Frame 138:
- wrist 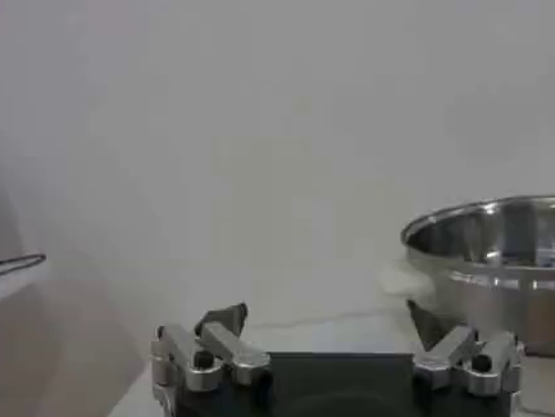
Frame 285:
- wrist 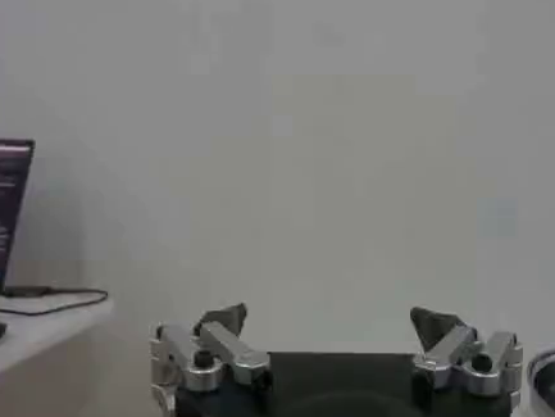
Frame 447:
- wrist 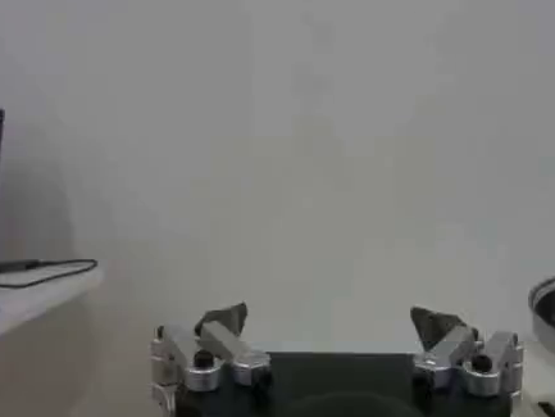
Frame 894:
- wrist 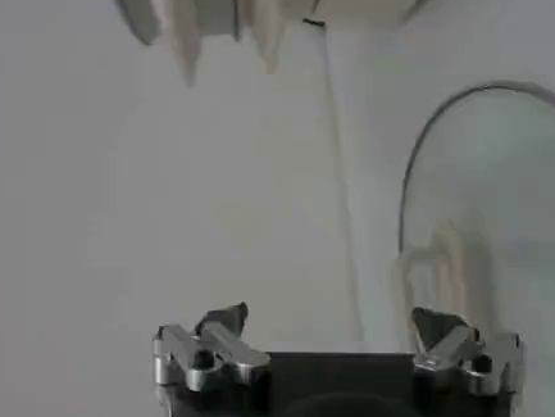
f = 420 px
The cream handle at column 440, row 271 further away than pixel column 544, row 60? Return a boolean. True
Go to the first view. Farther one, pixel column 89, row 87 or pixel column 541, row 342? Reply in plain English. Pixel column 89, row 87 sits farther back.
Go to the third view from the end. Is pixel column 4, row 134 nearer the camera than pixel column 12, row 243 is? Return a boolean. False
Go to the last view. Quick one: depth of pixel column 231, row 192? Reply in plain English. Somewhere near 61.5 cm.
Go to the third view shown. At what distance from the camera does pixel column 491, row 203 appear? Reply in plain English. 62.6 cm from the camera.
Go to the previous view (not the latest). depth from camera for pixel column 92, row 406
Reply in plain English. The camera is 87.8 cm from pixel column 92, row 406.
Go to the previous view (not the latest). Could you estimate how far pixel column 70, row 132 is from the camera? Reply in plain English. 78.9 cm from the camera.
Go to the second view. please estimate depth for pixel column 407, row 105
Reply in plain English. That's 66.2 cm.
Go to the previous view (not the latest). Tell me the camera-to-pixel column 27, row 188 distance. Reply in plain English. The depth is 83.0 cm.
